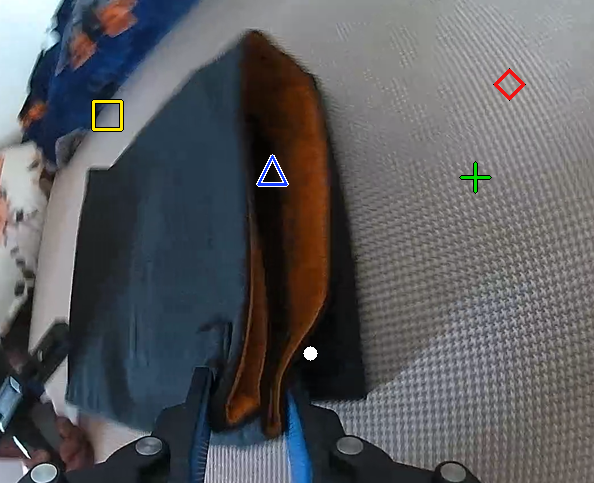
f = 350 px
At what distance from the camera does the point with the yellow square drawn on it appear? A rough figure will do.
19 in.
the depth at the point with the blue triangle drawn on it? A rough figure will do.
7 in.
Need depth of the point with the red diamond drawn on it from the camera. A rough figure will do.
5 in.
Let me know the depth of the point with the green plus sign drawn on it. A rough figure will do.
5 in.
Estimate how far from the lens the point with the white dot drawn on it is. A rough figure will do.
6 in.
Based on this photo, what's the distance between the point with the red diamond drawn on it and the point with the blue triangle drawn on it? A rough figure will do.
5 in.
